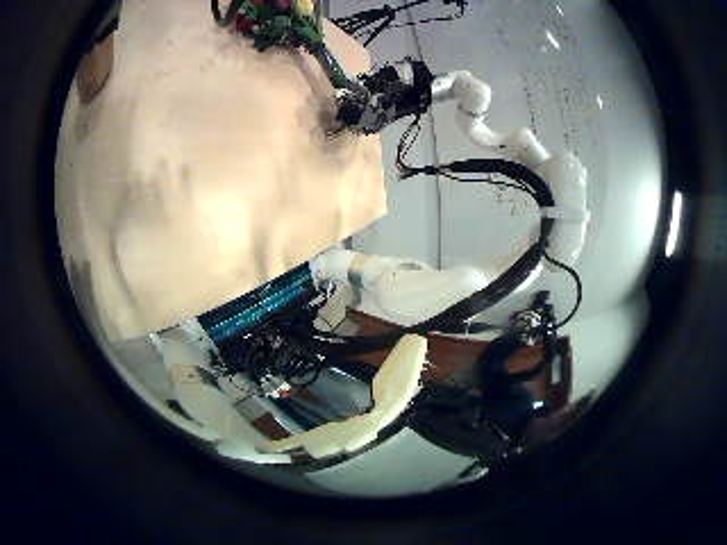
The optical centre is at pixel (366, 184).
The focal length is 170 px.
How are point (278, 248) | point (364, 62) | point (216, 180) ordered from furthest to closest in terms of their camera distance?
point (364, 62)
point (278, 248)
point (216, 180)

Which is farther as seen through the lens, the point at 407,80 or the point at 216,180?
the point at 407,80

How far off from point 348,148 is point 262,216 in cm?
34.0

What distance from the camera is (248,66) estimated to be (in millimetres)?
266

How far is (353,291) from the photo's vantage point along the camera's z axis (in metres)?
1.558

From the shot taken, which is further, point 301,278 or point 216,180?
point 301,278

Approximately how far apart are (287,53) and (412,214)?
1148 mm

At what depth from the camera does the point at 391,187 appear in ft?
4.075

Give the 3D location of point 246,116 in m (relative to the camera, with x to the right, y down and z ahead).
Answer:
(-0.232, -0.130, 0.277)

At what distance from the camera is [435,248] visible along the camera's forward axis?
1.150 meters

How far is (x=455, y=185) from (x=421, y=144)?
0.350m

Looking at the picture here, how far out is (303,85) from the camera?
0.394 m

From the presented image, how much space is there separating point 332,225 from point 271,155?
25.4 cm

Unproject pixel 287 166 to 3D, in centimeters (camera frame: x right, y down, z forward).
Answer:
(-17.5, -3.8, 36.1)

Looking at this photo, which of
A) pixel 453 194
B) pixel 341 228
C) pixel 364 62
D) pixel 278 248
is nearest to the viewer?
pixel 278 248

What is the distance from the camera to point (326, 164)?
0.464m

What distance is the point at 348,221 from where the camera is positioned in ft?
1.763

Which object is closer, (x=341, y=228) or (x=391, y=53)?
(x=341, y=228)

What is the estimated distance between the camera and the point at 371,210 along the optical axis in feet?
2.172

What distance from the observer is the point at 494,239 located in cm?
93.7

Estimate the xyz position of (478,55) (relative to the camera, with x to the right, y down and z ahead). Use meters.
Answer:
(0.732, -0.839, 0.816)

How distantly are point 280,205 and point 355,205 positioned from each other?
0.901 feet

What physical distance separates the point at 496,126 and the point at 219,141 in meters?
1.247
